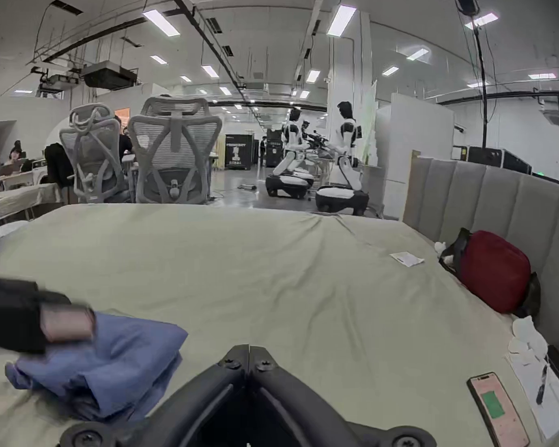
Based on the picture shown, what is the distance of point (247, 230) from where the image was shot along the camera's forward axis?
776 mm

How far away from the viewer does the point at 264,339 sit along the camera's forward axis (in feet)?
1.05

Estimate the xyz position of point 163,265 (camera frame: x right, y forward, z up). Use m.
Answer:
(-0.273, 0.490, -0.097)

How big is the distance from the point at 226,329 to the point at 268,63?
27.100 ft

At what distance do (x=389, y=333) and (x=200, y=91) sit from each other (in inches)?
330.47

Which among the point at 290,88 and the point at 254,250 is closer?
the point at 254,250

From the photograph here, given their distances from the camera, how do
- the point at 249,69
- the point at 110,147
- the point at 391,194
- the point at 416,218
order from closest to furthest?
the point at 416,218 < the point at 110,147 < the point at 391,194 < the point at 249,69

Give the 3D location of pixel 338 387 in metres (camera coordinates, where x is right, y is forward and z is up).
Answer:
(0.082, 0.242, -0.207)

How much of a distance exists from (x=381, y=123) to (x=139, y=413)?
12.533ft

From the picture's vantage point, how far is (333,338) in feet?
1.09

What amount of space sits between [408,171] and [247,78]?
7700 mm

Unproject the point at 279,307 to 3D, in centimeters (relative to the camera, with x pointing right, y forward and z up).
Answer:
(0.2, 39.7, -15.1)

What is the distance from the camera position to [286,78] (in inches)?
269.93

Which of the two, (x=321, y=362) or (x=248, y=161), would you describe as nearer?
(x=321, y=362)

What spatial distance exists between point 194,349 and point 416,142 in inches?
131.46

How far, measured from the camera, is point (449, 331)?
0.34 metres

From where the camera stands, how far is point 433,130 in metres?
2.55

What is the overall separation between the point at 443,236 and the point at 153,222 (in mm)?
1128

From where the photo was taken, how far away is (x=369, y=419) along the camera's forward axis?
0.19m

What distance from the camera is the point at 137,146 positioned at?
1042mm

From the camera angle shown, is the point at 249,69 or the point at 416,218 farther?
the point at 249,69

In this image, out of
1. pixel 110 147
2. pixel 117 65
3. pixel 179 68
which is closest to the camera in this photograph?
pixel 110 147

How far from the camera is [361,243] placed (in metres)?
0.75
